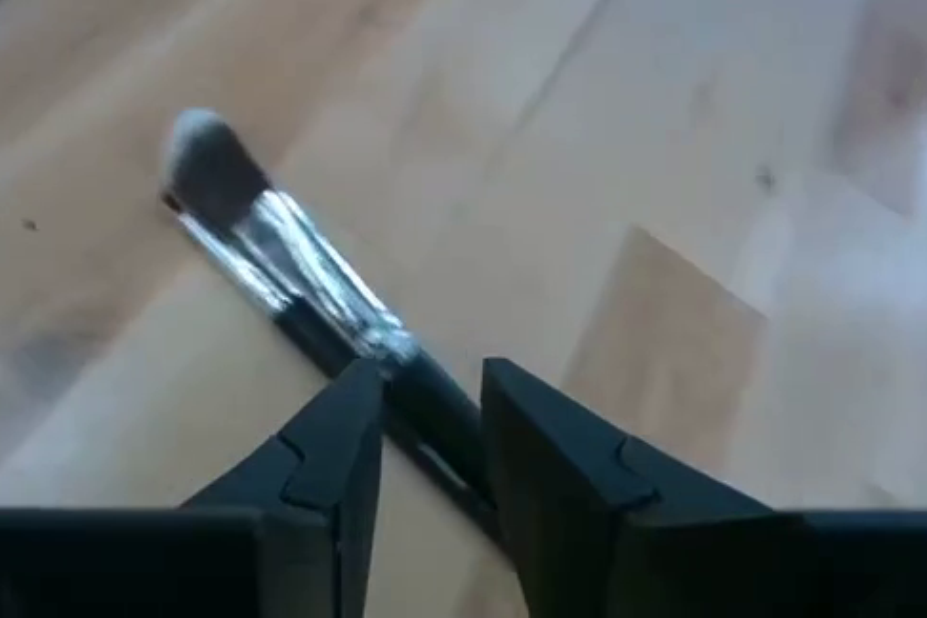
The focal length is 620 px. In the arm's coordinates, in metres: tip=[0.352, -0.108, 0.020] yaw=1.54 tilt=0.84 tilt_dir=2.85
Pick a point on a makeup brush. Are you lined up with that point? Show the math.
Makeup brush: at (247, 220)
Spot straight below the gripper: (392, 422)
Error right in the image ~ -0.035 m
Error up in the image ~ 0.043 m
Image right, in the arm's axes = (cos(yaw), sin(yaw)) = (cos(1.54), sin(1.54)) = (0.031, 1.000)
Image up, in the arm's axes = (-sin(yaw), cos(yaw)) = (-1.000, 0.031)
Move = error right * image right + error up * image up = -0.035 * (0.031, 1.000) + 0.043 * (-1.000, 0.031) = (-0.044, -0.034) m
Target = tip + move = (0.352, -0.108) + (-0.044, -0.034) = (0.308, -0.142) m
Distance to move = sqrt((-0.044)**2 + (-0.034)**2) = 0.056 m
Lined up (within 0.02 m)? 0.056 >= 0.02, so no
